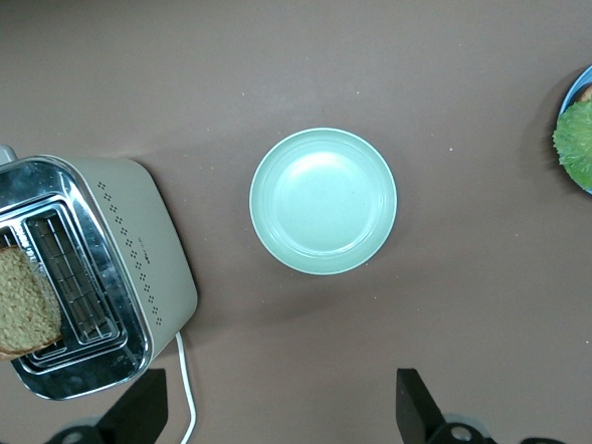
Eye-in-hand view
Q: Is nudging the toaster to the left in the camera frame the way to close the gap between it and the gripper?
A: no
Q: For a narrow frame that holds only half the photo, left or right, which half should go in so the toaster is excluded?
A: right
